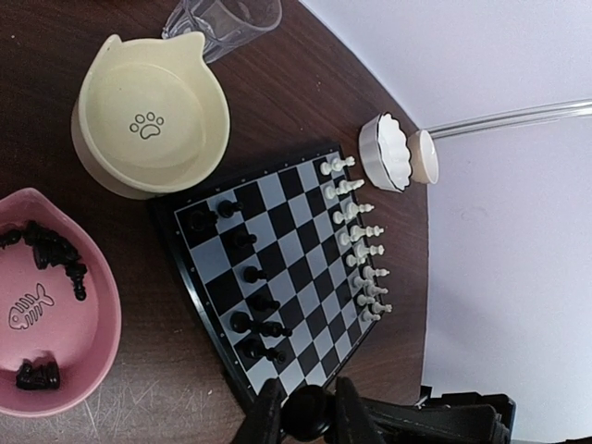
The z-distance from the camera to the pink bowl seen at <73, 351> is one hundred sixty-one millimetres.
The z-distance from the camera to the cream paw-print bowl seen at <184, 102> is two hundred forty-six millimetres.
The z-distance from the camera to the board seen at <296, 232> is three hundred thirty-eight millimetres.
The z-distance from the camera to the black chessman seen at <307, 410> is eighty-two millimetres.
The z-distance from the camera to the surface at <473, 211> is seven hundred thirty-six millimetres.
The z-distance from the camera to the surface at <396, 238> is five hundred seventy-eight millimetres.
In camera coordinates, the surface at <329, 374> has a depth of three hundred sixty-five millimetres.
